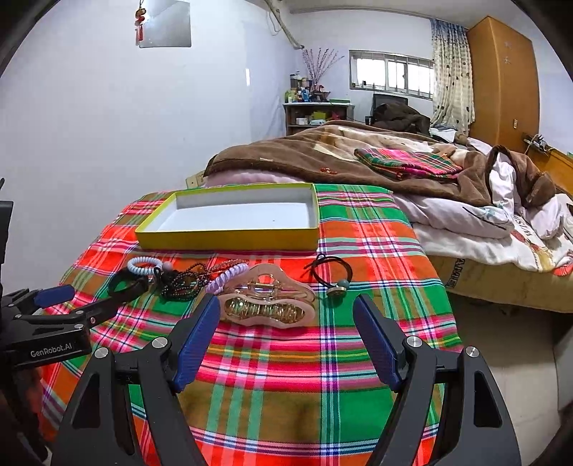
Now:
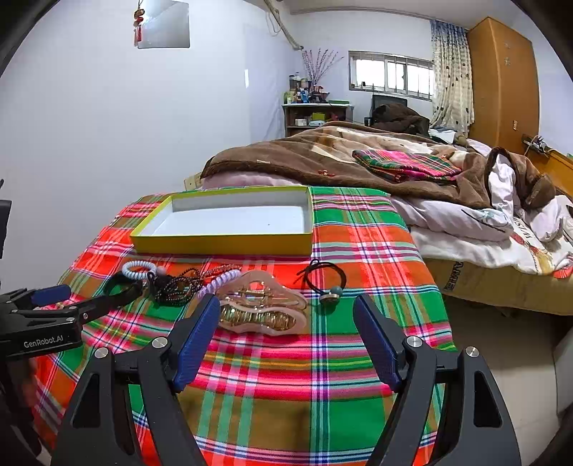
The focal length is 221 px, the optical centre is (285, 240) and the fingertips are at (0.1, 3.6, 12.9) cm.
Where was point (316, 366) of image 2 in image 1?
[326, 358]
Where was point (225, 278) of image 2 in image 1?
[233, 272]
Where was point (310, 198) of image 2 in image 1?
[314, 195]
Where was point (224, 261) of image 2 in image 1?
[230, 256]
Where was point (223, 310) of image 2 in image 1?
[231, 304]
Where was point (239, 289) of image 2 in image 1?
[248, 282]
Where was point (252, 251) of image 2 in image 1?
[258, 246]
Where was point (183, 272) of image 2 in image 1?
[190, 267]
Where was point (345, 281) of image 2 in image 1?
[352, 274]
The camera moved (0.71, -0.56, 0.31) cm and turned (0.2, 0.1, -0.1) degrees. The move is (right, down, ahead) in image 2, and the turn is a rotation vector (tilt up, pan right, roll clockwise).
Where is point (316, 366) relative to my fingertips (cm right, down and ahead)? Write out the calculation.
In image 1: (326, 358)
Lens distortion: too large to triangulate
Estimated depth ≈ 15.9 cm
Right of the camera ≈ 2.6 cm
Down from the camera ≈ 10.4 cm
Offset = (right, down, depth) − fingertips = (2.6, 10.4, 15.9) − (0.1, 3.6, 12.9) = (2.5, 6.8, 3.0) cm
Between the fingers? no
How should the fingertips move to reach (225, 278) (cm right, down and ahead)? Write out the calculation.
In image 1: (233, 272)
Lens distortion: small
With the camera's turn undone = (233, 272) rotated by (-0.2, -0.1, 0.1) degrees = (233, 273)
Disparity in x = 233 − 225 = 8 px, too small to triangulate
Estimated depth ≈ 19.4 cm
Right of the camera ≈ -5.4 cm
Down from the camera ≈ 3.5 cm
Offset = (right, down, depth) − fingertips = (-5.4, 3.5, 19.4) − (0.1, 3.6, 12.9) = (-5.5, -0.1, 6.5) cm
Between the fingers? no
